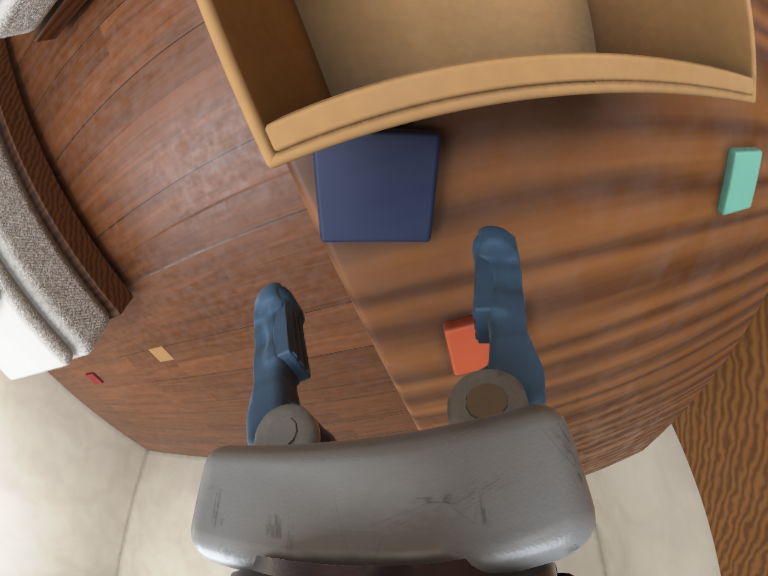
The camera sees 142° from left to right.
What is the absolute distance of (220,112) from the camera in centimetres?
73.1

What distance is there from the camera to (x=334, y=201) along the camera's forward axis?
15.3 centimetres

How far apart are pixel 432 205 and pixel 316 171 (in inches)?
2.43

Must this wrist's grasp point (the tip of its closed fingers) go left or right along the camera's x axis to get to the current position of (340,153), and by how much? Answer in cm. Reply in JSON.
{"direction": "left", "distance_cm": 2.0}

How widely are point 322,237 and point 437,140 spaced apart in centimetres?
8.0

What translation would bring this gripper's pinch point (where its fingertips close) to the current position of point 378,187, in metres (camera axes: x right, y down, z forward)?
(-0.002, -0.045, 0.026)

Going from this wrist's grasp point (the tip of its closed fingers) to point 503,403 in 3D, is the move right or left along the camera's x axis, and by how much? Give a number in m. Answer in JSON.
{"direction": "right", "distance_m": 0.026}

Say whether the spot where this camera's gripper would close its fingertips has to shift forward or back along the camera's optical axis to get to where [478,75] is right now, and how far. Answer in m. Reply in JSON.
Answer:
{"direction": "back", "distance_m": 0.078}

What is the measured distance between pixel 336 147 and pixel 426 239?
6.9cm

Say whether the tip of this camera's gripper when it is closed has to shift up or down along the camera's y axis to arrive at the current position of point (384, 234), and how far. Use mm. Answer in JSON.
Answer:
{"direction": "up", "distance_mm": 24}

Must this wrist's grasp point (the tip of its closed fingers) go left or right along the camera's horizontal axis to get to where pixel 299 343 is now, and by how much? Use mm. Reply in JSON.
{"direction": "left", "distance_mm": 29}

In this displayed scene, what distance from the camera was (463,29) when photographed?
0.343 ft

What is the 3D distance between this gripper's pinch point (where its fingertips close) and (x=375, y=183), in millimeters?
53

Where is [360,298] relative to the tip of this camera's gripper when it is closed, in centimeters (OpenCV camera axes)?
(-1.5, 1.2, 8.8)

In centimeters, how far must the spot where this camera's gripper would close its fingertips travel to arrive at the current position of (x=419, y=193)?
5.5

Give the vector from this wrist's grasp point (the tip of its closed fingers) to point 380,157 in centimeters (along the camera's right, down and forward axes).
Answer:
(-0.1, -5.7, 1.6)

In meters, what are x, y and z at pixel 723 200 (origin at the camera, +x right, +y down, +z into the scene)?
(0.296, -0.076, 0.144)

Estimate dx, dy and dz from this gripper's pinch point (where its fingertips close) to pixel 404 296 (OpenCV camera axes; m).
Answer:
(0.015, 0.011, 0.088)

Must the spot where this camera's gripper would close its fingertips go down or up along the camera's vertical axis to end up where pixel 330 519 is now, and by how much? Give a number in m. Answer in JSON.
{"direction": "down", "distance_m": 0.040}

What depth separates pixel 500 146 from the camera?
14.6 cm
